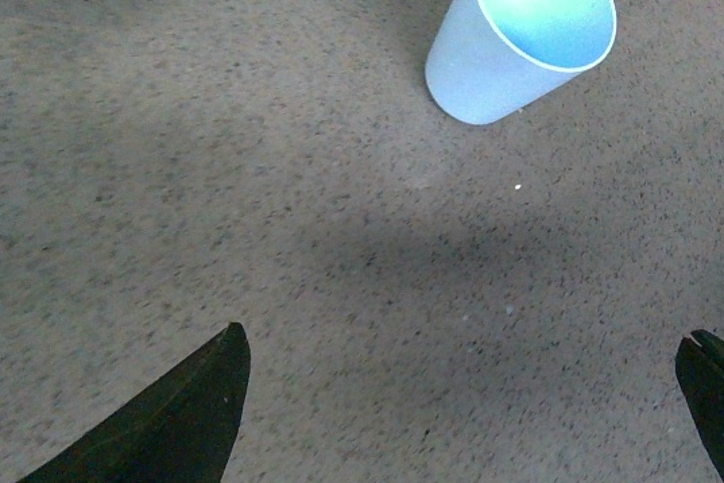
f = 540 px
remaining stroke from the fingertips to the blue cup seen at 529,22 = 9.2 inches
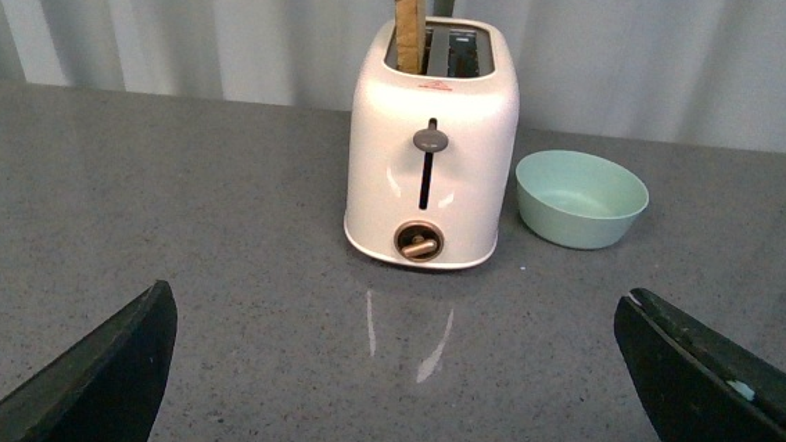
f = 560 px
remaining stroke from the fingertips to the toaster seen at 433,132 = 10.4 inches
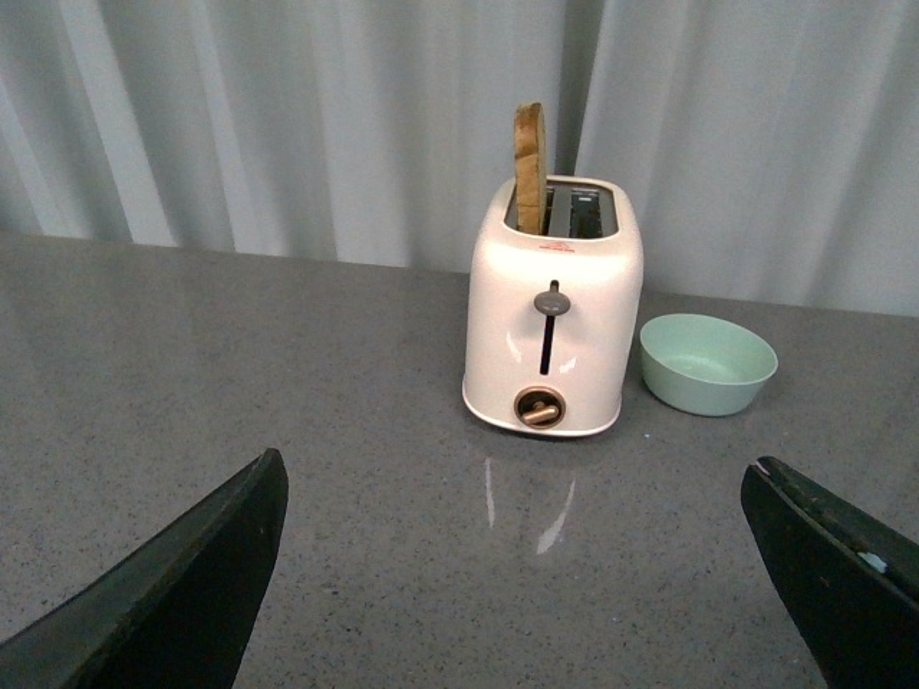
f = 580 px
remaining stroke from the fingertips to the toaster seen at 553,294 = 10.5 inches
